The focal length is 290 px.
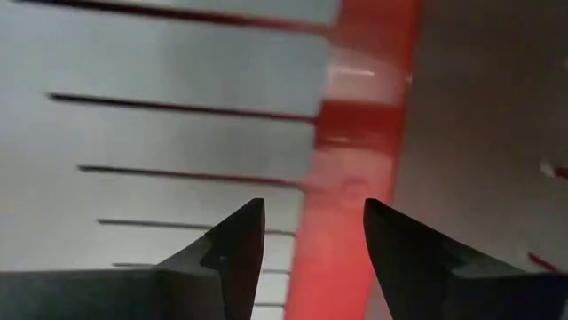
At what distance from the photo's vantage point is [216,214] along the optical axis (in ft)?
0.56

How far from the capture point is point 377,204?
0.10m

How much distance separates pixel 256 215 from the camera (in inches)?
3.49

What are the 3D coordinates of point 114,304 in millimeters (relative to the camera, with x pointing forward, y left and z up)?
(35, 22, -18)

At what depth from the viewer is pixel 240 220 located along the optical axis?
0.08m

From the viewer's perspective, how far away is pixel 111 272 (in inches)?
1.40

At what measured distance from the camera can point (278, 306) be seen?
0.646 ft

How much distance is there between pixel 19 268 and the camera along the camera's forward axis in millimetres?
168

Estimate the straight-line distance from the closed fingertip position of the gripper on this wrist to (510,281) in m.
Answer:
0.07

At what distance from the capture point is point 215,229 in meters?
0.08

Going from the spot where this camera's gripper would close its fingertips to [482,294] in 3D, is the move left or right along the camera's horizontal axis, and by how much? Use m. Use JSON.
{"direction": "right", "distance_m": 0.023}

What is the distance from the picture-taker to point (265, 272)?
0.608 ft

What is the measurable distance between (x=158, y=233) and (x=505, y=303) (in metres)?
0.17

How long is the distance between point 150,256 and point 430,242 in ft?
0.54

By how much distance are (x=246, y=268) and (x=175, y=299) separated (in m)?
0.04

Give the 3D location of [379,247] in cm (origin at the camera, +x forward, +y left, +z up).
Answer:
(9.0, -2.8, -2.7)

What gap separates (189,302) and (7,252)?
0.19 meters

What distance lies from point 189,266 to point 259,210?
0.122 feet

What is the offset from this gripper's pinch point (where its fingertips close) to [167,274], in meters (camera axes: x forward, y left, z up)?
(-0.071, 0.027, 0.003)

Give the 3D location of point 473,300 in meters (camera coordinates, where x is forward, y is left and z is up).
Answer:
(0.051, -0.033, -0.025)

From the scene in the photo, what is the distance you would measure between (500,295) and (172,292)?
5.0 centimetres
